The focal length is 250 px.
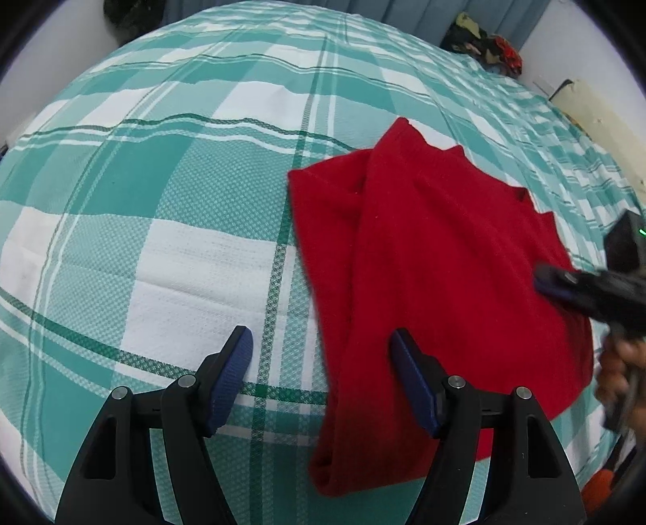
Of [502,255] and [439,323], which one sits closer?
[439,323]

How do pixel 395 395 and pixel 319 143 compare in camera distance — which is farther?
pixel 319 143

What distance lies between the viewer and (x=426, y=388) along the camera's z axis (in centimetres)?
7.4

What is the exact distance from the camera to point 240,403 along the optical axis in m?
0.093

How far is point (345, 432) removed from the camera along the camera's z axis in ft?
0.297

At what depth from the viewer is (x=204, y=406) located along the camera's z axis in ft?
0.209

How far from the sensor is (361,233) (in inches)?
5.14

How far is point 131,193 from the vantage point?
0.390 feet

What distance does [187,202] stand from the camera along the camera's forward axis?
0.125 m

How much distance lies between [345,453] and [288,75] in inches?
12.59

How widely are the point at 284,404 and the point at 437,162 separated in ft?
0.661

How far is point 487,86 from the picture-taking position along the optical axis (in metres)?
0.628

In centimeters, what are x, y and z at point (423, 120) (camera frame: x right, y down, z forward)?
(11.8, -16.8, 23.1)

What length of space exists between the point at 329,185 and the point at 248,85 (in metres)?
0.156

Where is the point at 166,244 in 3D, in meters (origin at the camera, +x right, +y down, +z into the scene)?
(-0.081, -0.012, 0.113)

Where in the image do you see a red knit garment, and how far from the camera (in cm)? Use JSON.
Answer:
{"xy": [436, 258], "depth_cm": 13.3}

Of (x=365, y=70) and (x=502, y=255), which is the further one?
(x=365, y=70)

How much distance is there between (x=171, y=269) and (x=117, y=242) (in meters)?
0.044
